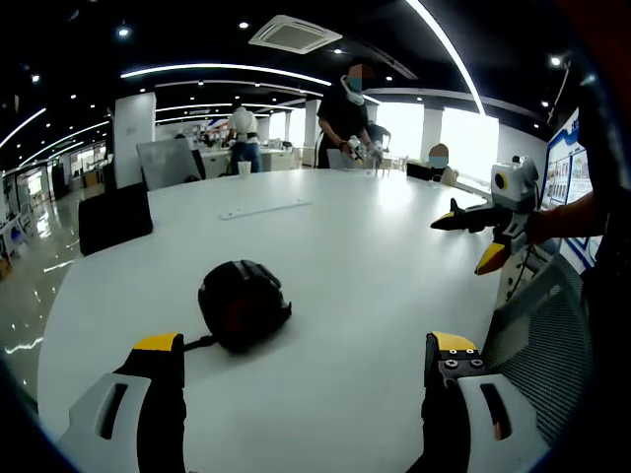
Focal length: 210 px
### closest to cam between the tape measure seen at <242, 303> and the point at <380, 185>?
tape measure seen at <242, 303>

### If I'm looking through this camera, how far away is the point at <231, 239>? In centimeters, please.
42.0

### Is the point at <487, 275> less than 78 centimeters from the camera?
yes

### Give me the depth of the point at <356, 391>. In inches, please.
6.3

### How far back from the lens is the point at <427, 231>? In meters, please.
0.543

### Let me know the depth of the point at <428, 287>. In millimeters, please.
315

